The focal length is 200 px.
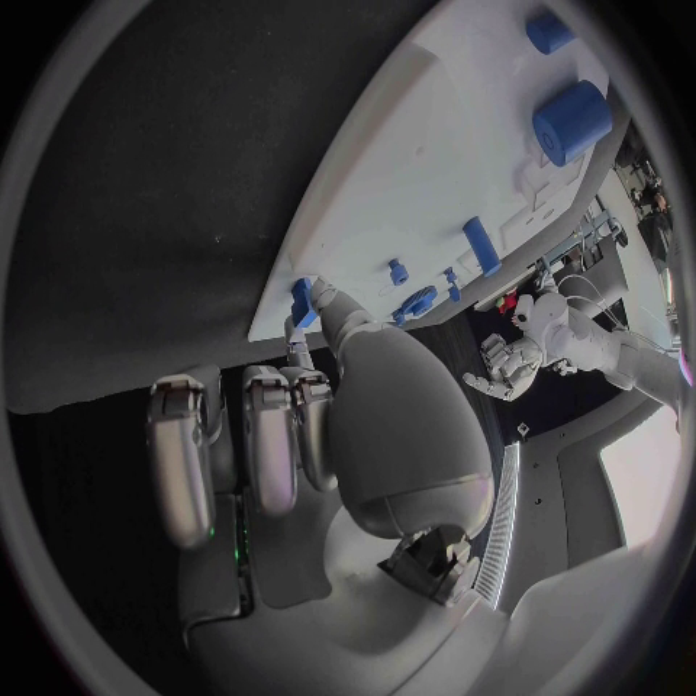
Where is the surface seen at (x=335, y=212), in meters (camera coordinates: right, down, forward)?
(-0.003, -0.051, 0.083)

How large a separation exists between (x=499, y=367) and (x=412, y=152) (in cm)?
35.2

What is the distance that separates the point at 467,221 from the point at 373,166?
0.351ft

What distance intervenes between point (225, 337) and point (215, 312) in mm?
44

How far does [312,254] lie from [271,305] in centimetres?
7.0

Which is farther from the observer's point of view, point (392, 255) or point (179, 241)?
point (392, 255)

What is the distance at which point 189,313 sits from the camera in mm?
123

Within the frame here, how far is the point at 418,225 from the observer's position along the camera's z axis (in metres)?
0.114

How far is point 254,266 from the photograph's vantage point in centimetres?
12.0

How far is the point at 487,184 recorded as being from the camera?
0.097 metres

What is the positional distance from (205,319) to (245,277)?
0.174 feet

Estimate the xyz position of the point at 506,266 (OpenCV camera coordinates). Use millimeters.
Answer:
(411, -164, 368)

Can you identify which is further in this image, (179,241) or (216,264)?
(216,264)

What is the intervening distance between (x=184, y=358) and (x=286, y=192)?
18.1cm

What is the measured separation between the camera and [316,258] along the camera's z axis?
10.7 cm

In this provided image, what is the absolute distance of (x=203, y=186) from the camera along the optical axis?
6.2cm

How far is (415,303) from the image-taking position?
0.927ft

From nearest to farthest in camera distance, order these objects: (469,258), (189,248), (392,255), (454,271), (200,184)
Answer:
(200,184) → (189,248) → (392,255) → (469,258) → (454,271)

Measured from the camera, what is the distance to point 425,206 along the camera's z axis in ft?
0.328

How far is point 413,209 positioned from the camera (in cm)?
9.9

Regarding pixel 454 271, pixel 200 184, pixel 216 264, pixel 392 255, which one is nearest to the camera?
pixel 200 184

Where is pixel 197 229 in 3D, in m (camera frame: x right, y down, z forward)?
(-0.075, -0.049, 0.077)
